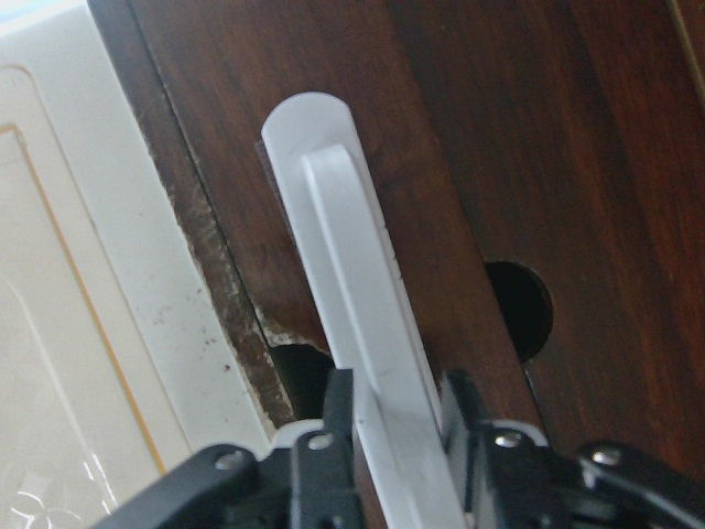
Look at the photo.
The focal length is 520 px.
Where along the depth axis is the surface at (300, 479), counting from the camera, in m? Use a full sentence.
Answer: Looking through the camera, the surface at (300, 479) is about 0.091 meters away.
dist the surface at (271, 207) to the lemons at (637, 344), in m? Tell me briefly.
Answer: I can't tell, because I don't see any lemons.
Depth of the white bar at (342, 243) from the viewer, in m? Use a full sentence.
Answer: From the viewpoint of this photo, the white bar at (342, 243) is 0.146 meters away.
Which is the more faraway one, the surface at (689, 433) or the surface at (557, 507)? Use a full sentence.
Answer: Looking at the surface at (689, 433) and the surface at (557, 507), the one further back is the surface at (689, 433).
